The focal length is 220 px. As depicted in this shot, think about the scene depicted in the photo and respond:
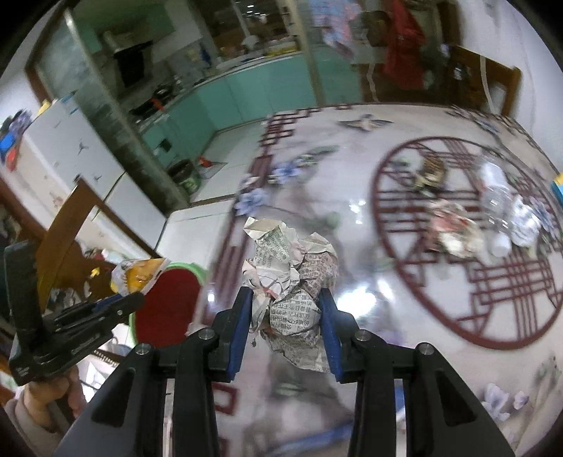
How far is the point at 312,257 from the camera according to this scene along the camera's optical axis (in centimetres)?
12.7

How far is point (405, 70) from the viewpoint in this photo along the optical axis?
63.3cm

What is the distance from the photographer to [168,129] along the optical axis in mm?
1677

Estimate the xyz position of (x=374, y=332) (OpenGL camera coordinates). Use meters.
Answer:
(0.097, -0.099, -0.198)

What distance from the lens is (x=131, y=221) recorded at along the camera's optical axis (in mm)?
1351

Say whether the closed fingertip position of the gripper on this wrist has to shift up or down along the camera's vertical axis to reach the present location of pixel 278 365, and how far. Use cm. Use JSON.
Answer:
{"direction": "down", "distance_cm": 10.1}

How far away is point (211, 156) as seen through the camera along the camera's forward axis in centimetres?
218.5

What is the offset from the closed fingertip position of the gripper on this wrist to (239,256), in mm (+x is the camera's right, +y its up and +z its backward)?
(-62, 10, -178)

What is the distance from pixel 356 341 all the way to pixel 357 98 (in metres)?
1.222

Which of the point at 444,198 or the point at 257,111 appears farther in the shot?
the point at 257,111

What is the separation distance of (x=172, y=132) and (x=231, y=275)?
2.041 meters

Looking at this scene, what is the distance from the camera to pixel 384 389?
0.046m

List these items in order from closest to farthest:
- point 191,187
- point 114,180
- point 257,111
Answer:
point 114,180 → point 191,187 → point 257,111

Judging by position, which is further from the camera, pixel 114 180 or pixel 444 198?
pixel 114 180

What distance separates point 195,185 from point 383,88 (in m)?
1.648

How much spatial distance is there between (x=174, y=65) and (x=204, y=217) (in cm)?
248.7

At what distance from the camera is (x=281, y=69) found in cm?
182.7

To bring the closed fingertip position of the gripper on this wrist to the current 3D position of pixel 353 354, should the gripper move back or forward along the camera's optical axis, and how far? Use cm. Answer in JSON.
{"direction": "back", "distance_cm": 6.3}

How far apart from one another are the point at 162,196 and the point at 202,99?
4.640ft

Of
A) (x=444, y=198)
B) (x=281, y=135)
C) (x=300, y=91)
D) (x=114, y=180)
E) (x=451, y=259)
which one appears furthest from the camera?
(x=300, y=91)

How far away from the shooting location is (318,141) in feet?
1.400

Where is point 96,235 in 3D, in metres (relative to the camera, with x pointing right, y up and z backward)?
(-1.351, 0.015, -1.154)

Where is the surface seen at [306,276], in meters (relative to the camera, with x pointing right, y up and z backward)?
(0.014, -0.021, -0.119)

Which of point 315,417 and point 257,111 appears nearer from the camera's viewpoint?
point 315,417

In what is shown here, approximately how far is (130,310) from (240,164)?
1.870 metres

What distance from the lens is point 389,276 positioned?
22.8 centimetres

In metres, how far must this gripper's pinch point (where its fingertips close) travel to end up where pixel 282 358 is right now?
0.124
